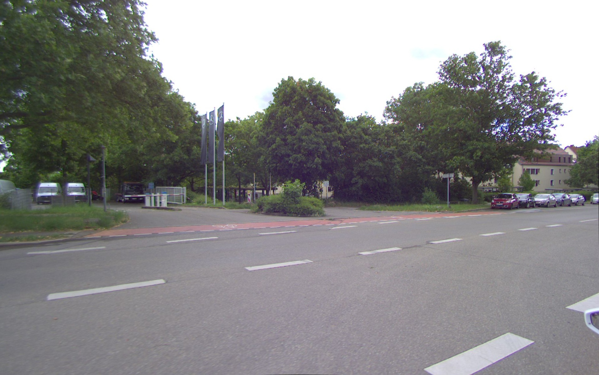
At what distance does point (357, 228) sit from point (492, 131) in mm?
26725

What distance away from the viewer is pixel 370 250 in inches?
307

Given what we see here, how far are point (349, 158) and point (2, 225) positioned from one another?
1058 inches

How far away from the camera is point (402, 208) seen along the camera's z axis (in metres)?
24.1

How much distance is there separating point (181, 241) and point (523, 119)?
107 feet

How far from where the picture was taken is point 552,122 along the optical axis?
91.5ft

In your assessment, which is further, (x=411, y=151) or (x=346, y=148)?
(x=346, y=148)

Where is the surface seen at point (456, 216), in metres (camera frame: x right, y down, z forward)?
(8.73, 1.45, 17.37)

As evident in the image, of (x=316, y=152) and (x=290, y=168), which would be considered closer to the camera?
(x=290, y=168)

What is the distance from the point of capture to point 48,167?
2345 cm

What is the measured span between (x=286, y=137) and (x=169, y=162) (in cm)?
1384

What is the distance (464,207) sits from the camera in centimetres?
2524

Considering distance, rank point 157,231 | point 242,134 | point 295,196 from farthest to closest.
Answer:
point 242,134, point 295,196, point 157,231

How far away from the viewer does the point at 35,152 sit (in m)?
24.1

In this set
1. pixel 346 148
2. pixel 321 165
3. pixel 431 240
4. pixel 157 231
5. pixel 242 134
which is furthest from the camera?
pixel 242 134

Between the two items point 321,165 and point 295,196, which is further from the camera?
point 321,165

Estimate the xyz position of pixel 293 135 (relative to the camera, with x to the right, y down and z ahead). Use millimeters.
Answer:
(-730, -4811, 28204)

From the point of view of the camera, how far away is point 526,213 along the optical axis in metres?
20.4

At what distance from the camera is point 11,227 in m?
10.2

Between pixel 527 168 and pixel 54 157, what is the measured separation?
3574 inches

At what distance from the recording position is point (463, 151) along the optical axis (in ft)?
99.4

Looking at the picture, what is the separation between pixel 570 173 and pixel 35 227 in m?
95.4

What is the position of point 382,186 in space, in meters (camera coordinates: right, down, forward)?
(8.90, -0.40, 33.65)
